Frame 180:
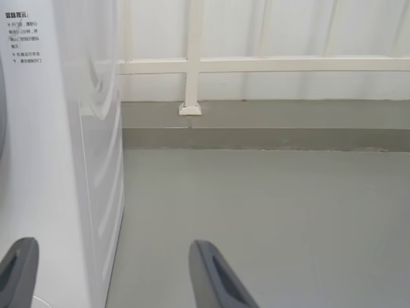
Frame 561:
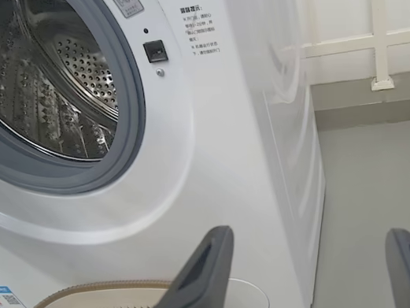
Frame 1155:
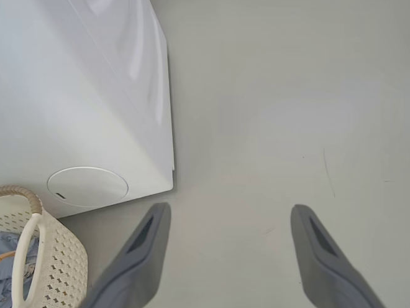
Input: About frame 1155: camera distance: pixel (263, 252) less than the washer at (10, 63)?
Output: no
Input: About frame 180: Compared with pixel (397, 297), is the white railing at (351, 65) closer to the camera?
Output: no
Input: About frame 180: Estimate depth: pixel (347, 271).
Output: about 76.5 cm
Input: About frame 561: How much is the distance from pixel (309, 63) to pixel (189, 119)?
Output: about 86.5 cm
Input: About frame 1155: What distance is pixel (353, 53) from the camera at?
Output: about 54.3 cm
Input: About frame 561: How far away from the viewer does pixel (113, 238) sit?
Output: about 58.0 cm
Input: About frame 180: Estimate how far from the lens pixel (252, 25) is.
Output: about 119.2 cm
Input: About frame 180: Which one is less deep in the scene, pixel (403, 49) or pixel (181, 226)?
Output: pixel (181, 226)
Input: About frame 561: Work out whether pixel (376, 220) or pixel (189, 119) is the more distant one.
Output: pixel (376, 220)
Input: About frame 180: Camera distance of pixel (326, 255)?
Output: about 79.7 cm
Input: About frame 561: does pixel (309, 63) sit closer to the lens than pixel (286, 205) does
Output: no
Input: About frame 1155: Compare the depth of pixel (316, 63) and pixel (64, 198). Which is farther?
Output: pixel (316, 63)
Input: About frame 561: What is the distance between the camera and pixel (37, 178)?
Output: about 58.1 cm
